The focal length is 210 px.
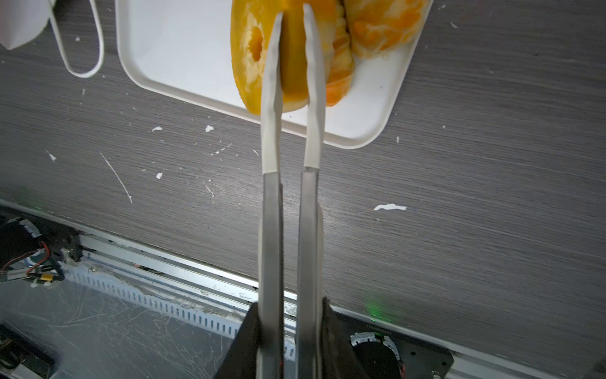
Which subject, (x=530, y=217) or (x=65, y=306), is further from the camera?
(x=65, y=306)

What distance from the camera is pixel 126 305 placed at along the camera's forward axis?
0.394 metres

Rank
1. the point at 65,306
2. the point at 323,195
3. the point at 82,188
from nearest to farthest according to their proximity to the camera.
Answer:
the point at 323,195 → the point at 82,188 → the point at 65,306

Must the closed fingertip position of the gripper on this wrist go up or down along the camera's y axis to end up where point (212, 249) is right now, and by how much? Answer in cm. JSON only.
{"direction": "down", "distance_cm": 3.0}

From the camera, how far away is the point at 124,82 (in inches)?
10.49

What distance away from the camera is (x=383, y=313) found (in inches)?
11.41

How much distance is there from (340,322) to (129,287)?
0.364 meters

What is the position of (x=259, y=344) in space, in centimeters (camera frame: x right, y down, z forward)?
(-0.9, 4.5, 6.7)

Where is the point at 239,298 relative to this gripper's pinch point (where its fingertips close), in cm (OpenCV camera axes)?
(-7.9, 10.9, 24.5)

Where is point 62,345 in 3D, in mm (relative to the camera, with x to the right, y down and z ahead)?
(-527, 335, 491)

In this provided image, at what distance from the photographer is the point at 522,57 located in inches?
7.21

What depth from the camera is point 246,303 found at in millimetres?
337

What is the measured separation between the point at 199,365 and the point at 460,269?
0.458 meters

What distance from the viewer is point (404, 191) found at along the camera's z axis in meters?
0.237

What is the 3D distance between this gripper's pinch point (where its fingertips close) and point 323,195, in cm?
17.5

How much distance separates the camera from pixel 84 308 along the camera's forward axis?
16.75 inches

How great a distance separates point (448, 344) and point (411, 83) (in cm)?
31.5

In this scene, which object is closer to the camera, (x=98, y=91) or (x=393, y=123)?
(x=393, y=123)

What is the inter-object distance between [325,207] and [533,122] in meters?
0.207

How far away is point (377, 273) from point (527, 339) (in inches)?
7.53

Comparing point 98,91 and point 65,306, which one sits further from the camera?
point 65,306

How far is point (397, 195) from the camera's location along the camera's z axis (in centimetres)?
23.9

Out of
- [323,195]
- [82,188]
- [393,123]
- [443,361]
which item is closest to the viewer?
[393,123]

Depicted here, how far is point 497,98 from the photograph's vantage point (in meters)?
0.195

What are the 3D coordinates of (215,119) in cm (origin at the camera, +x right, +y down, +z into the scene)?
(-8.9, -8.2, 25.7)

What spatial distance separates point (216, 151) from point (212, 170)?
25mm

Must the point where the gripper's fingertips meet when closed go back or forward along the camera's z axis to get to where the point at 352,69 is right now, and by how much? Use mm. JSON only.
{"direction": "forward", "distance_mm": 95}
